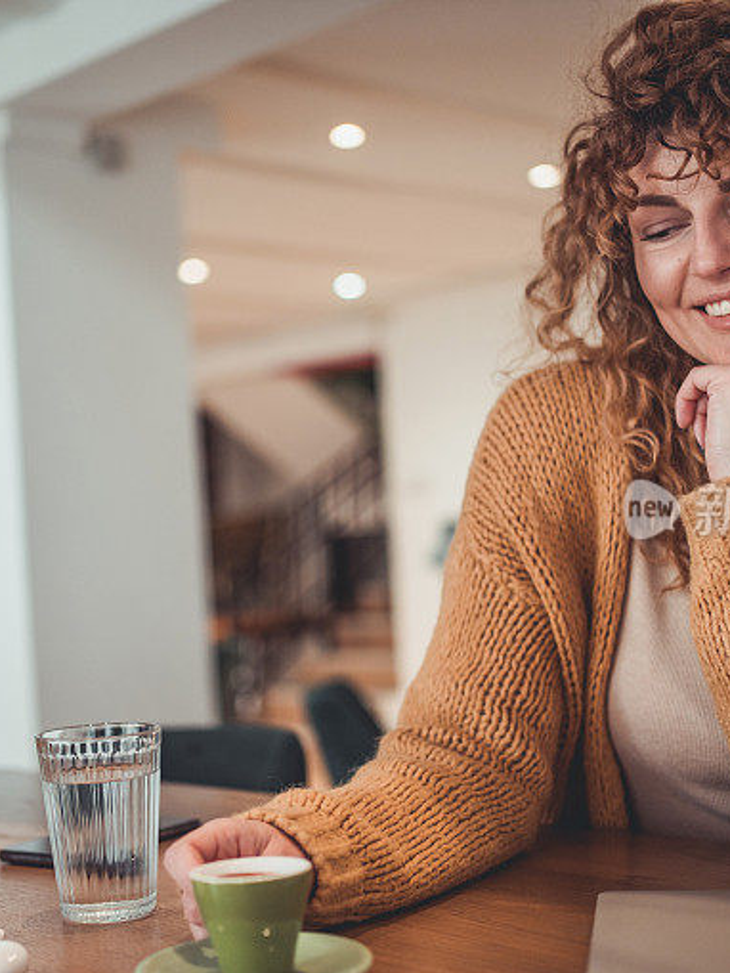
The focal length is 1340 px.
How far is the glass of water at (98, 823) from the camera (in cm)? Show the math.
Edges: (98, 723), (98, 925)
Physical size ≈ 14.8 cm
Size in the image = 925 - 723 = 202 px
Distance from the camera = focal length * physical size / size in the image = 1340 * 14.8 / 202 = 98.2 cm
